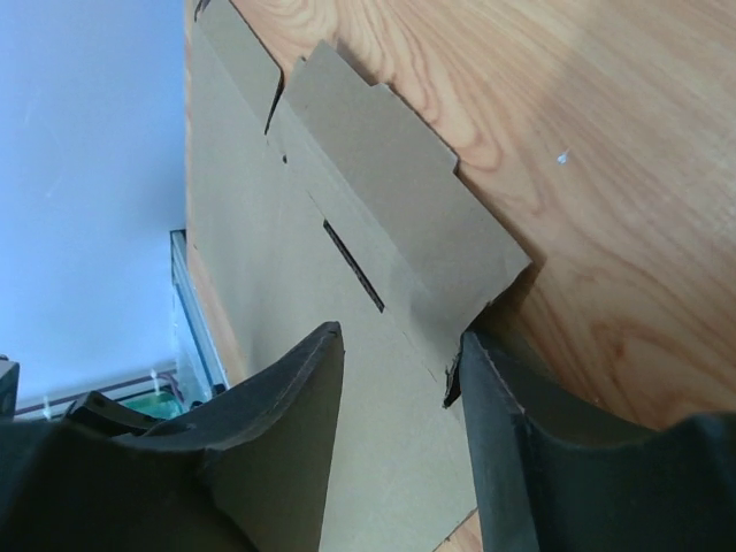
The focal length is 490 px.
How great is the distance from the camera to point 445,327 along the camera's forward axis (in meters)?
0.148

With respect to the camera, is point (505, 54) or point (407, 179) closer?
point (505, 54)

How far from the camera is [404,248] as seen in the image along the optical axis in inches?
6.22

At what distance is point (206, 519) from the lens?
2.33 inches

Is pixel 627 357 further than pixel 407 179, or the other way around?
pixel 407 179

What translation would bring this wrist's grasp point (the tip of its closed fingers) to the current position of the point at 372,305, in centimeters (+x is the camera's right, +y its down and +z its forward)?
(-0.3, -0.5, 4.9)

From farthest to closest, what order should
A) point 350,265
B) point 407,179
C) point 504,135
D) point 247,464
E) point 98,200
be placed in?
point 98,200 → point 350,265 → point 407,179 → point 504,135 → point 247,464

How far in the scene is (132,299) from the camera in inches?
26.50

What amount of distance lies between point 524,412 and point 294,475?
0.139ft

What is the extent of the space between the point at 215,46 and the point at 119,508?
0.345 metres

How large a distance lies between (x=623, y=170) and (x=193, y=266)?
497mm

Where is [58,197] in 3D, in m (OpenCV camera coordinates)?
(-0.314, -0.080, 0.523)

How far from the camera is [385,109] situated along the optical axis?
0.165m

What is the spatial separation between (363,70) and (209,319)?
38.8cm

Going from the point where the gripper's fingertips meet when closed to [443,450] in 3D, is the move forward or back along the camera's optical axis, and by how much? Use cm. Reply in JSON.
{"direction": "forward", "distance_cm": 2.3}

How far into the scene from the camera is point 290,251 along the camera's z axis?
27.4 cm

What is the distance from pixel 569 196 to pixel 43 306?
66.9cm

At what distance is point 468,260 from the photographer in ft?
0.454

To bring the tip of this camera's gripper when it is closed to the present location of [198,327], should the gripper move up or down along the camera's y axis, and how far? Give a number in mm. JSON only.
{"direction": "down", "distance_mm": 41}

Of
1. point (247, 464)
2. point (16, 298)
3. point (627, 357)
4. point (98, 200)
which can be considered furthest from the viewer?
point (16, 298)

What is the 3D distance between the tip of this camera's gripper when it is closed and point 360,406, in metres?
0.088

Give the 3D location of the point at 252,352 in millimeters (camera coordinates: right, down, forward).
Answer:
(-88, 59, 387)

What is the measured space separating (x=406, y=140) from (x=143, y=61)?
0.399 m

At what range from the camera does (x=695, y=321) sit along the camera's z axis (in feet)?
0.297

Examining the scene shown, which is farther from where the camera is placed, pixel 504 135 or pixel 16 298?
pixel 16 298

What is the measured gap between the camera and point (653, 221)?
94mm

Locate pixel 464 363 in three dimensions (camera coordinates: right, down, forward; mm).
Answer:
(28, 25, 139)
